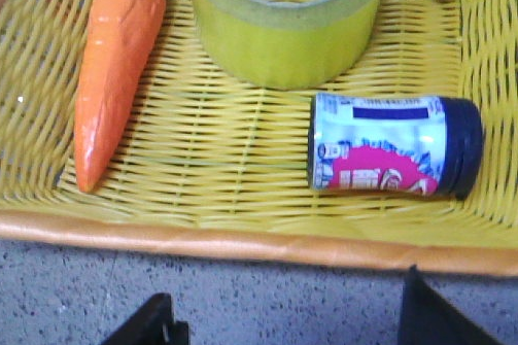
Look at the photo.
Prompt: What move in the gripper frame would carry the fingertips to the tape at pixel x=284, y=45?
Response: Left by 0.2 centimetres, up by 4.7 centimetres, forward by 17.5 centimetres

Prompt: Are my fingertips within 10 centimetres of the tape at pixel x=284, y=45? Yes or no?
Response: No

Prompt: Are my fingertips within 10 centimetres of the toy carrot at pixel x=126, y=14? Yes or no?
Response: No

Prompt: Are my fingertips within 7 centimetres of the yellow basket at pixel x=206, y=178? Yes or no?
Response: No

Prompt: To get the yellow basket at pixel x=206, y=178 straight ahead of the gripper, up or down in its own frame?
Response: Down

